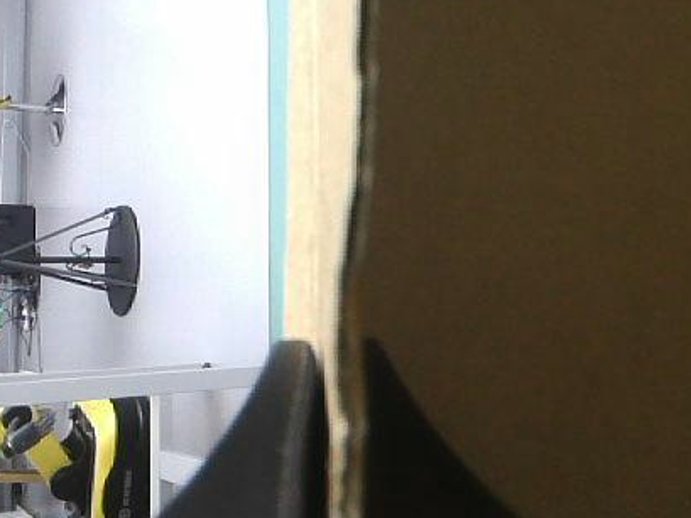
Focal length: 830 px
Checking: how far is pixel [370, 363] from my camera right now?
0.11 m
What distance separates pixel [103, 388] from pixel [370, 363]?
1.64 m
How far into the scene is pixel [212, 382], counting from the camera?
1.81 m
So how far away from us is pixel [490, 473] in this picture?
0.15 m
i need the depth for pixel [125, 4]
3.20 m
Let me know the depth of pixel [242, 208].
2.31 m
